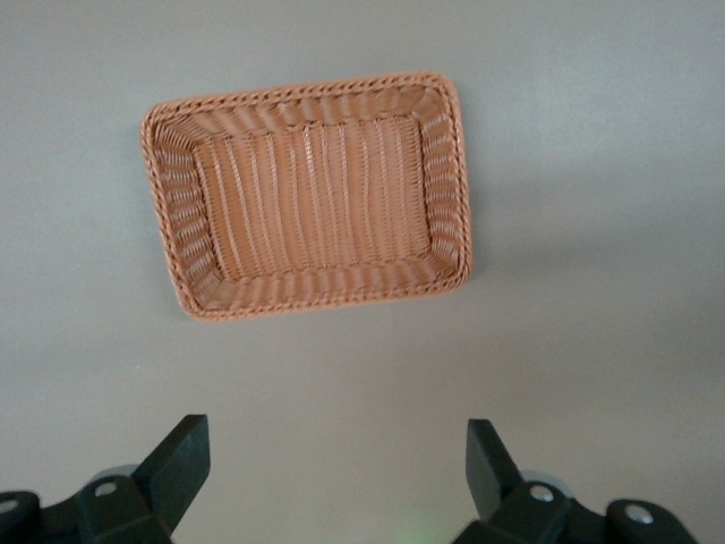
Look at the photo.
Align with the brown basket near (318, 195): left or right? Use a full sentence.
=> Compared with the jaws, the brown basket near (318, 195) is off to the left.
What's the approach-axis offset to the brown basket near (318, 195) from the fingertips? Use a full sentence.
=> Ignoring sideways offset, the brown basket near (318, 195) is ahead of the fingertips along the gripper's pointing direction by 396 millimetres.
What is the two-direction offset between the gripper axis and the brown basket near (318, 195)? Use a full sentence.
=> The sideways and vertical offset from the gripper's axis to the brown basket near (318, 195) is 49 millimetres to the left and 129 millimetres up.
